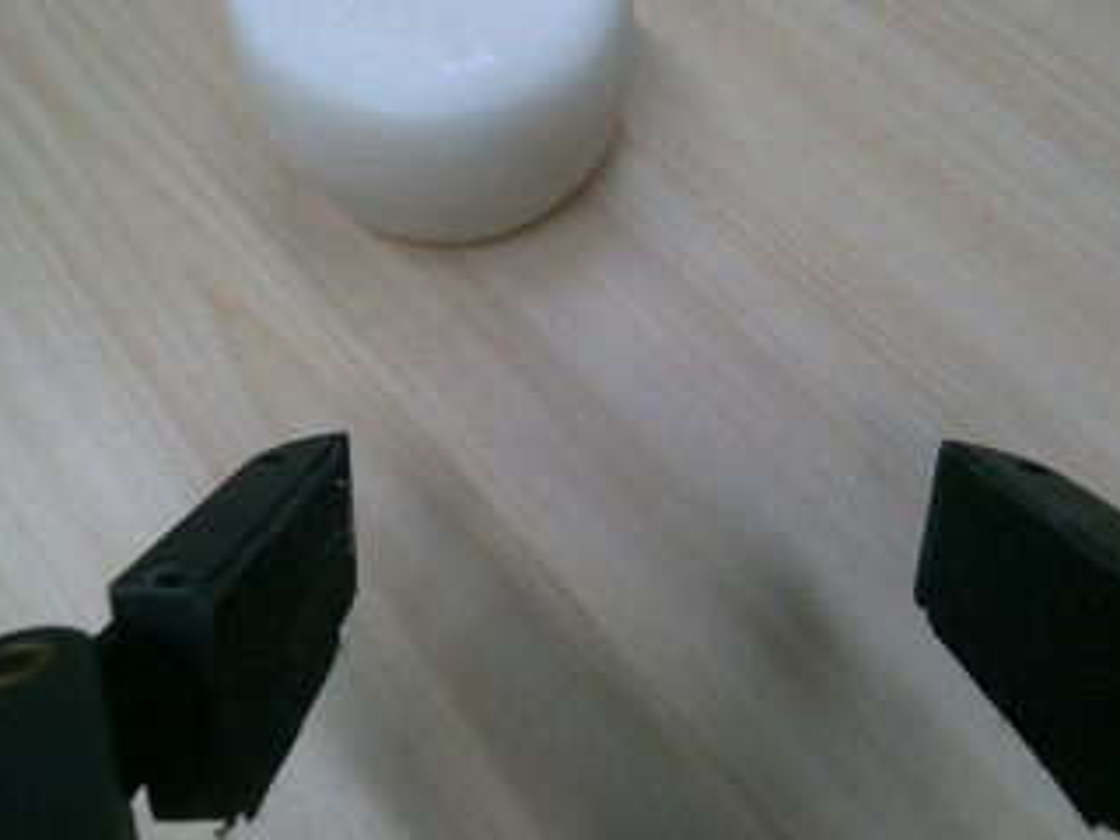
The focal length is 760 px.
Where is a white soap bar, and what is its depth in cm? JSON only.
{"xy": [435, 99], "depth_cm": 11.0}
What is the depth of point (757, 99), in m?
0.15
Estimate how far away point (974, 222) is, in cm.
14.6
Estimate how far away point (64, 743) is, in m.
0.05
